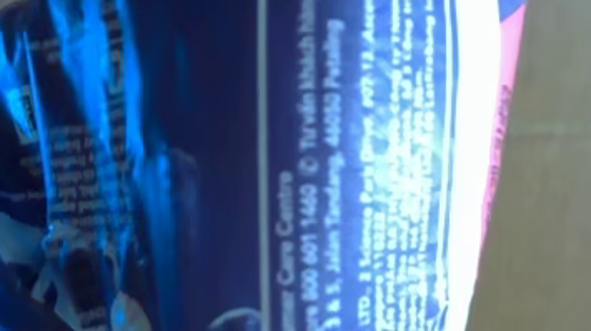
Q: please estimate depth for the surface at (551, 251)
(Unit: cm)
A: 28.9 cm.
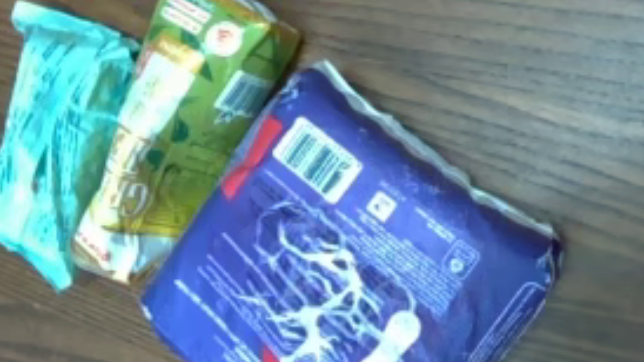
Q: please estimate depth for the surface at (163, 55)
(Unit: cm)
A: 31.4 cm.
